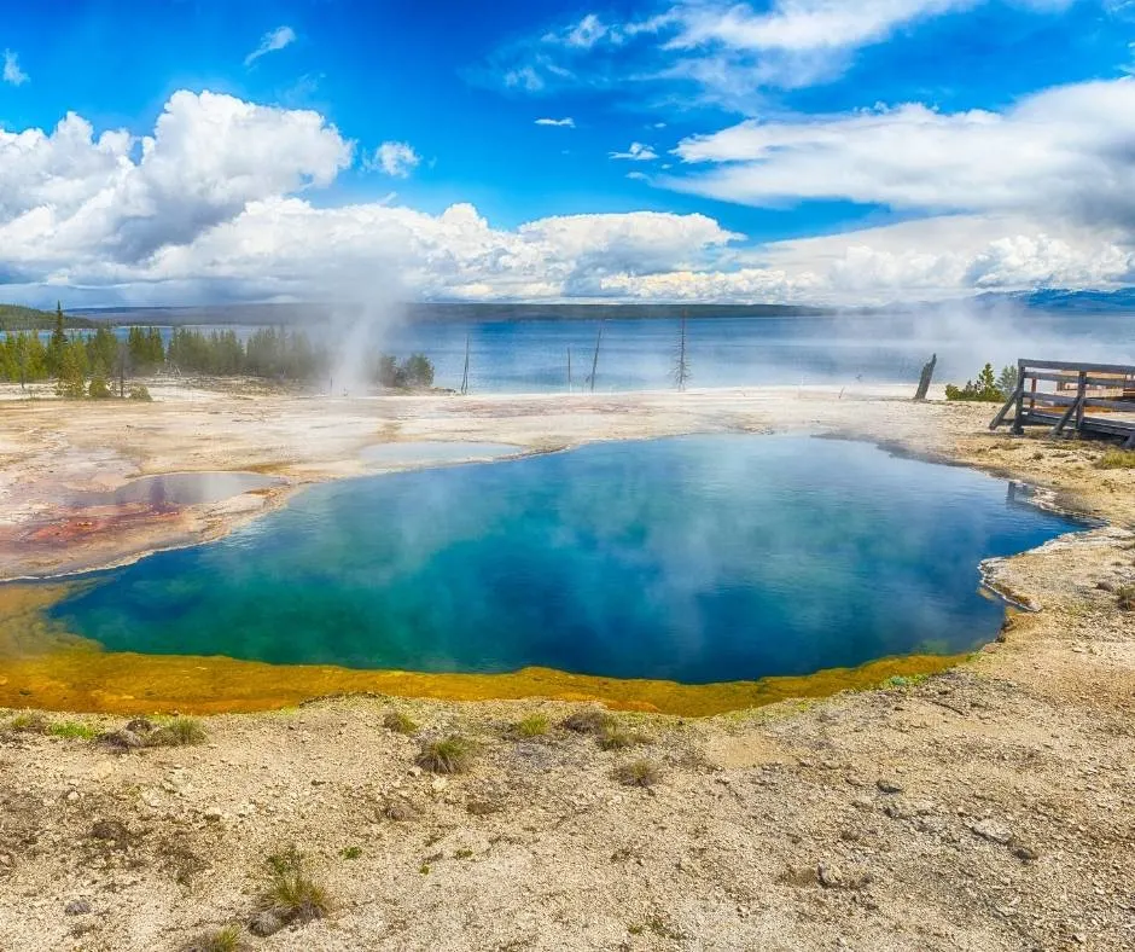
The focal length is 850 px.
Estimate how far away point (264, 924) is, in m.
6.16
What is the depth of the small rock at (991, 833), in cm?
729.7
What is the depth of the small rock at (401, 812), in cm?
777.7
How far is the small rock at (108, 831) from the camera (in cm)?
730.5
